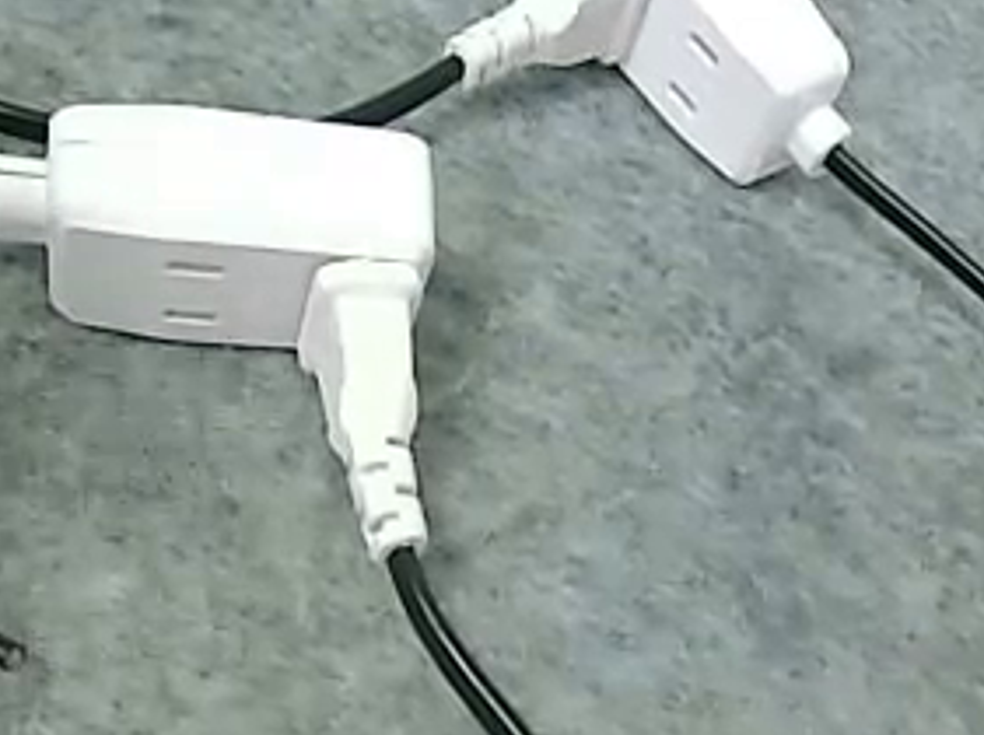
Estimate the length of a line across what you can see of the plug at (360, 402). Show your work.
Real size ≈ 3.8 cm
Endpoints: (357, 260), (365, 547)
Size in pixels = √((365 - 357)² + (547 - 260)²) = 287 px
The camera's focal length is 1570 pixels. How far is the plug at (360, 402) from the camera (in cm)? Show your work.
Distance from the camera = focal length × real size / size in pixels = 1570 × 3.8 / 287 = 20.8 cm
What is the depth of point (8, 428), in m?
0.20
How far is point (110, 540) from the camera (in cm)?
20.1
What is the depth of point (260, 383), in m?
0.22
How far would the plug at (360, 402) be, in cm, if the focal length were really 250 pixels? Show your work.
Distance from the camera = focal length × real size / size in pixels = 250 × 3.8 / 287 = 3.3 cm
